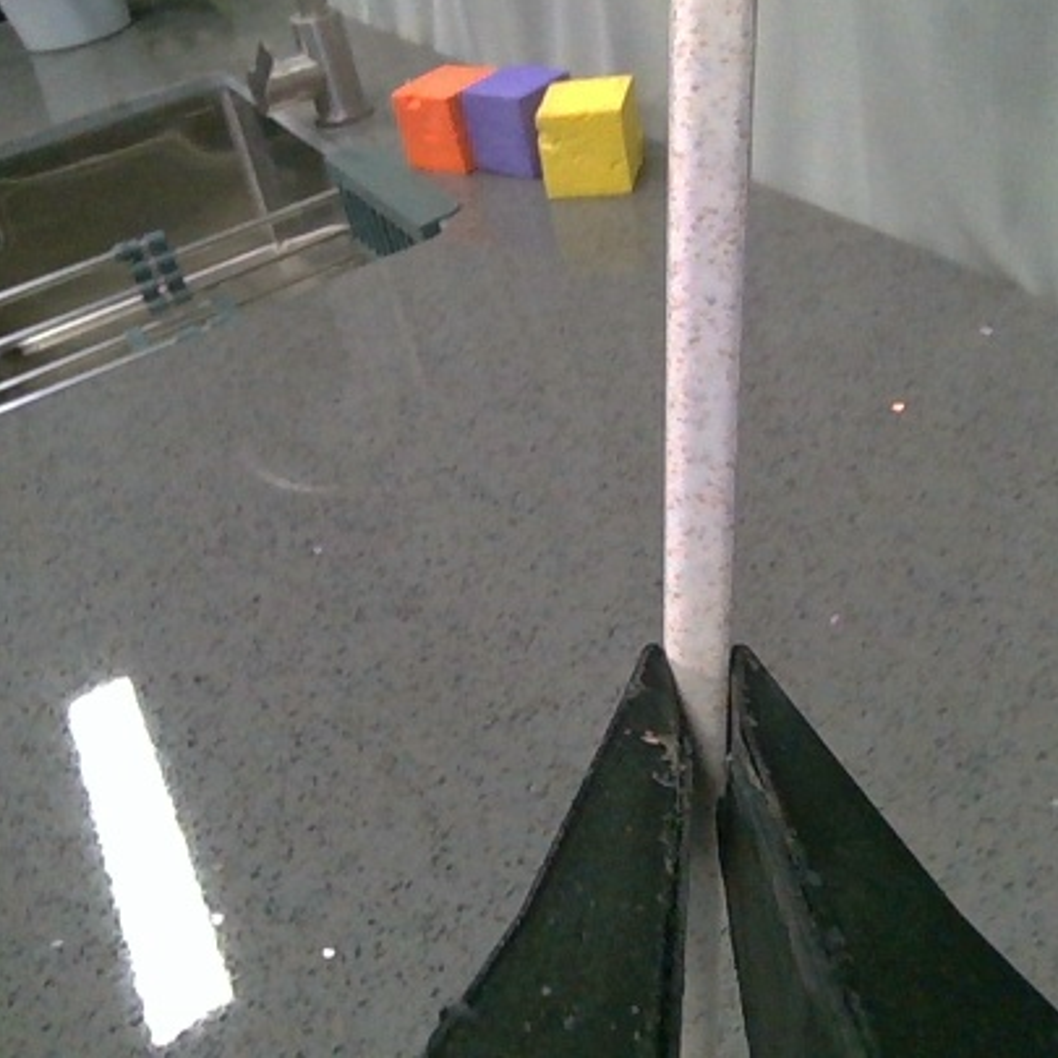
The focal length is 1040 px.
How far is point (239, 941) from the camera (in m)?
0.319
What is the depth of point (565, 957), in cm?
6.2
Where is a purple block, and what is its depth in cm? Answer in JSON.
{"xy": [505, 103], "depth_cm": 74.4}
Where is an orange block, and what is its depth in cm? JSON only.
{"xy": [429, 103], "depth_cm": 77.8}
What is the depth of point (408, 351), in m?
0.601
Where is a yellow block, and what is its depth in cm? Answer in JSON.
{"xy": [591, 142], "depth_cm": 70.8}
